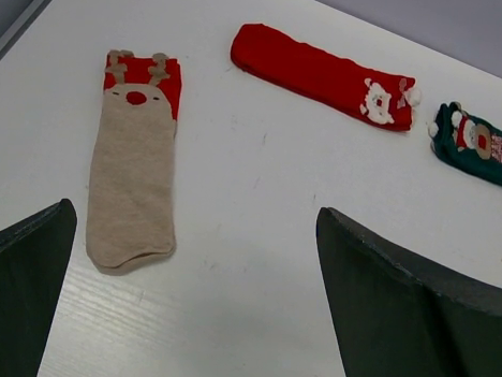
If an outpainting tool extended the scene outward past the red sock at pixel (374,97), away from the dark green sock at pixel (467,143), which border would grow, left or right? left
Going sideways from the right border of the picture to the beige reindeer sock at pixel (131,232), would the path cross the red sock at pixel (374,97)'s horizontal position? yes
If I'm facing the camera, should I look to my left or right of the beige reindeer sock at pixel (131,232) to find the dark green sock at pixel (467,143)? left
